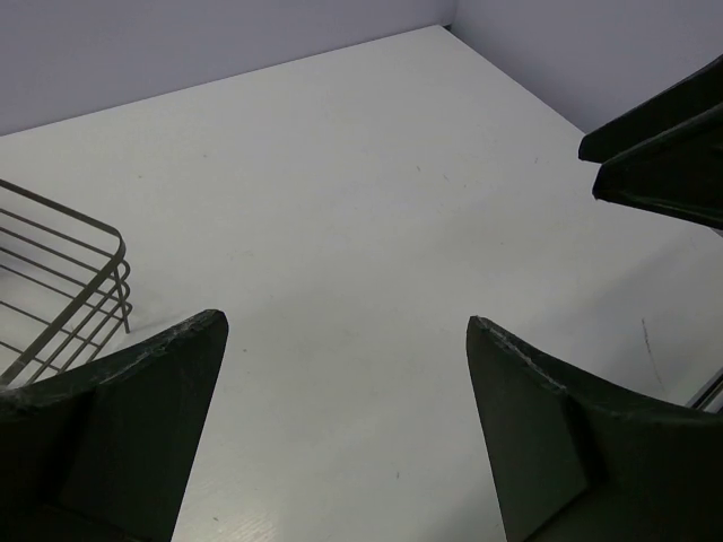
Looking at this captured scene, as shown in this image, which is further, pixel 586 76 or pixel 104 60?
pixel 586 76

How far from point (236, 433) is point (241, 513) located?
62mm

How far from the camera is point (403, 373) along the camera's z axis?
1.393ft

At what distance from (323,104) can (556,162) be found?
0.348 m

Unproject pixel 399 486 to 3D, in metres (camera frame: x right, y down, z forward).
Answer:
(0.031, 0.175, 0.367)

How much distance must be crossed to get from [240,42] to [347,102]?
17.6 cm

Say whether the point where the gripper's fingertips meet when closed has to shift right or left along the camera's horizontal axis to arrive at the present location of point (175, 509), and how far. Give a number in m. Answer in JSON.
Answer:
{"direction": "left", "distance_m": 0.042}

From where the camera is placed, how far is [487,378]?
0.124 m

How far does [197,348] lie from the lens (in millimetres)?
126

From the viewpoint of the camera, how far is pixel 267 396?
39.7 cm

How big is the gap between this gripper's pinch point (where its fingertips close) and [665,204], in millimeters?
119

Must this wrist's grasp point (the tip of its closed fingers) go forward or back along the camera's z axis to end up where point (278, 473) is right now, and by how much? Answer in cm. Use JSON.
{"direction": "forward", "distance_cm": 21.2}

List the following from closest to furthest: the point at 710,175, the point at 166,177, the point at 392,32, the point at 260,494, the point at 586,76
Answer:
the point at 710,175 < the point at 260,494 < the point at 166,177 < the point at 586,76 < the point at 392,32

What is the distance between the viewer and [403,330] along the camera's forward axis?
1.481ft

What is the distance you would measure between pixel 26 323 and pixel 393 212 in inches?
15.54

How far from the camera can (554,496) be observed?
0.081m

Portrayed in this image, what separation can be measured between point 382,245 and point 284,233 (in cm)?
11.3

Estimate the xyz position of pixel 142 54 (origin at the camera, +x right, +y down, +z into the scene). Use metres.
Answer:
(-0.286, -0.289, 0.575)

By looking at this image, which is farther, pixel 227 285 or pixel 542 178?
pixel 542 178

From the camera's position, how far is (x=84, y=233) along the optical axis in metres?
0.474

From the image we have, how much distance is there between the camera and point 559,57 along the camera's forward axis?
713 mm

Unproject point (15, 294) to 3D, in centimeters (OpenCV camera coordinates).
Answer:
(-33.6, 1.8, 42.5)

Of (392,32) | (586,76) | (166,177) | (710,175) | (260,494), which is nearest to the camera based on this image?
(710,175)

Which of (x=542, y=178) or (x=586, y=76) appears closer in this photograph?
(x=542, y=178)

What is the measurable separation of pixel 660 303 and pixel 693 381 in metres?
0.095

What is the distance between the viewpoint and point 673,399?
0.441 m

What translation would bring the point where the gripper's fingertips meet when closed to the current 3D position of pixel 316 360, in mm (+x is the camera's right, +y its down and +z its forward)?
(-36, 65, 273)
